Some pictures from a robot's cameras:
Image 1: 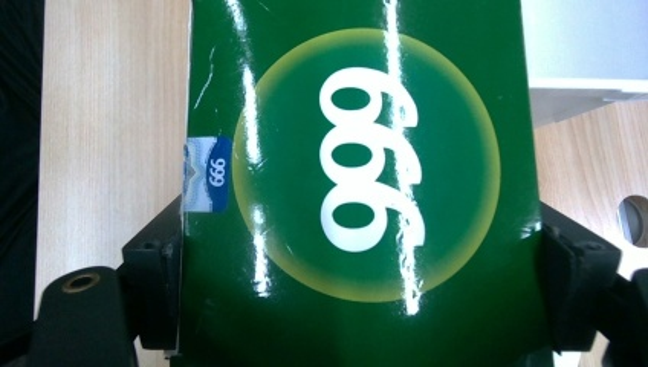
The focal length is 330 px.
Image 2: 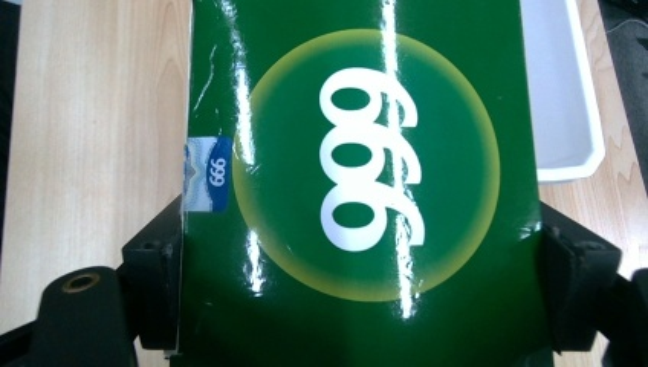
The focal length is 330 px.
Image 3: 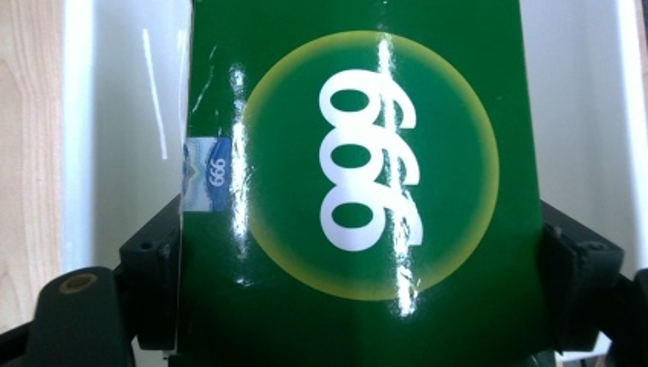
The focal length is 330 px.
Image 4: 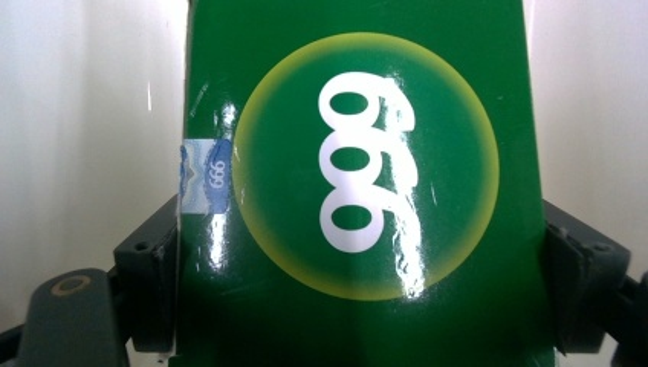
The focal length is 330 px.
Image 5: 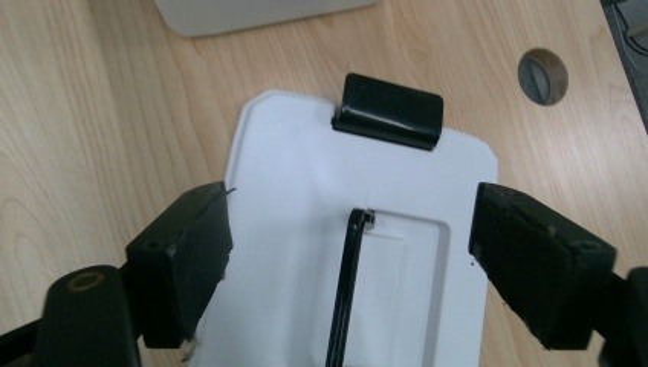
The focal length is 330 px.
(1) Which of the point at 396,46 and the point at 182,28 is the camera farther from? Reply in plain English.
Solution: Between the point at 396,46 and the point at 182,28, the object deeper in the scene is the point at 396,46.
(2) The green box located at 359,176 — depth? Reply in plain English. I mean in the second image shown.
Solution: The green box located at 359,176 has a depth from the camera of 7.5 cm.
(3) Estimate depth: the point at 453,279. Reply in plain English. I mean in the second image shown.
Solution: From the lens, the point at 453,279 is about 7.3 cm away.
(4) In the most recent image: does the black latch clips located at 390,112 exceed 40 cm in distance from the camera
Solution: nope
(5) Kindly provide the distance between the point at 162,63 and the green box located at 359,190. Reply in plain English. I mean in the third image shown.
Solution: The green box located at 359,190 lies at a distance from the point at 162,63 of about 19.7 cm.
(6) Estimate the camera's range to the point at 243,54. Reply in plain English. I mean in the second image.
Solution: The picture puts the point at 243,54 at a depth of 7.7 cm.
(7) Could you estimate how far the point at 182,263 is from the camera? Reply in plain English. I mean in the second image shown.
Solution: The distance from the camera to the point at 182,263 is 7.3 cm.
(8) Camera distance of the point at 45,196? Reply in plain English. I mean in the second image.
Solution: The point at 45,196 has a depth from the camera of 27.0 cm.
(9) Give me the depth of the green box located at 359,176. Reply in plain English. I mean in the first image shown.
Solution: As far as I can tell, the green box located at 359,176 is 7.5 cm from the camera.
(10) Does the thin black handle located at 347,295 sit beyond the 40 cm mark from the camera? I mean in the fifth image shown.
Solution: nope
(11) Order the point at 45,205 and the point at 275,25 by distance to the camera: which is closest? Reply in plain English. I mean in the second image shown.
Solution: Out of the point at 45,205 and the point at 275,25, closest to the camera is the point at 275,25.
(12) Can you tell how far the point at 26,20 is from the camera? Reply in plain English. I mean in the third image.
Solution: The distance between the lens and the point at 26,20 is 20.5 cm.
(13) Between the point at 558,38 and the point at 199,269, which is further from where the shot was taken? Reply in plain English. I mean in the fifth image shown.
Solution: Of the point at 199,269 and the point at 558,38, the more remote from the camera is the point at 558,38.
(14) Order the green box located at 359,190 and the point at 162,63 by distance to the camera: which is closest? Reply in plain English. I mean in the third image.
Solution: Between the green box located at 359,190 and the point at 162,63, the one closer to the camera is the green box located at 359,190.
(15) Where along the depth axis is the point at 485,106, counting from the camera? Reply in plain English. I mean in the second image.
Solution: From where the picture was taken, the point at 485,106 is about 7.7 cm away.
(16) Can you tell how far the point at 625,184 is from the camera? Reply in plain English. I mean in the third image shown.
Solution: The point at 625,184 has a depth from the camera of 26.0 cm.
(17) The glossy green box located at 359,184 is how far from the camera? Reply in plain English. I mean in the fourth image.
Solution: Along the camera's viewing axis, the glossy green box located at 359,184 is 7.4 cm out.
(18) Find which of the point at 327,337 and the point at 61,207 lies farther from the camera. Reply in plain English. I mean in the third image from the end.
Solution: In terms of distance to the camera, between the point at 327,337 and the point at 61,207 the larger belongs to the point at 61,207.
